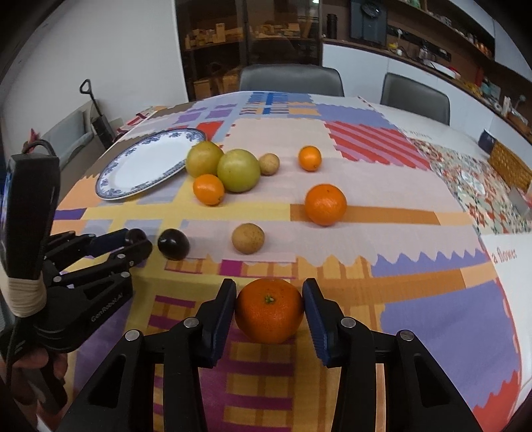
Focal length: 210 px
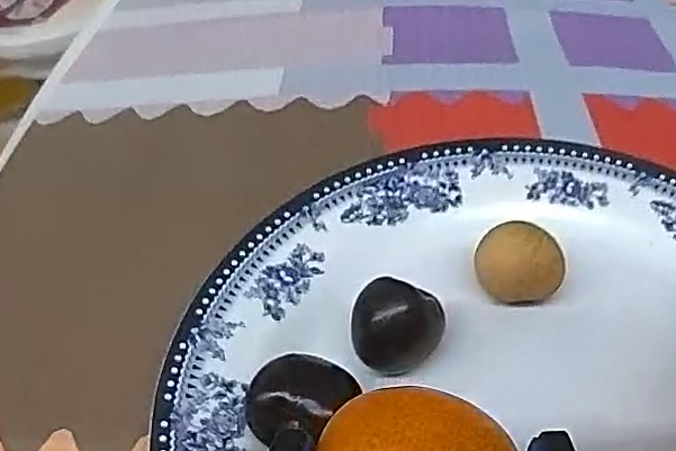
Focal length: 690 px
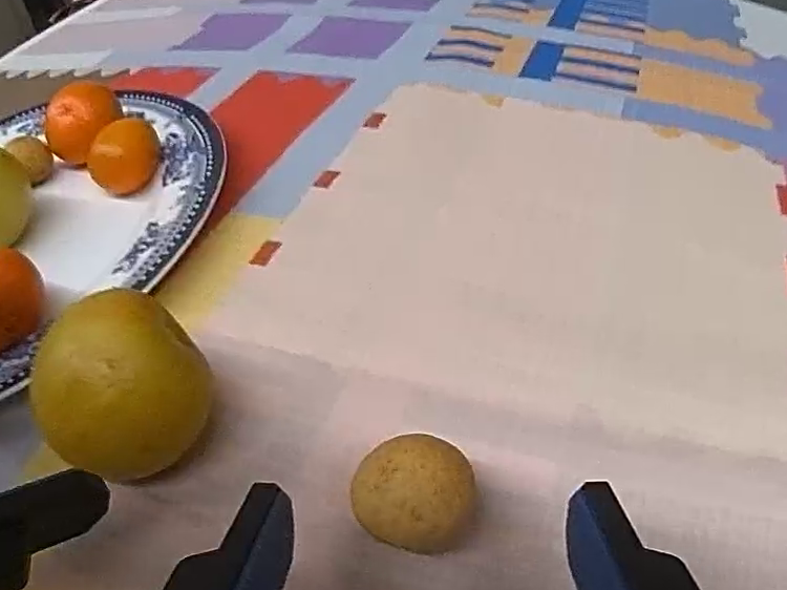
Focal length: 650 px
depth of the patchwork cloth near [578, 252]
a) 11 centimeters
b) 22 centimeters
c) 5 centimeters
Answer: b
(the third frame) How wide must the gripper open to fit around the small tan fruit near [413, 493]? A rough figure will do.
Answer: 3 centimeters.
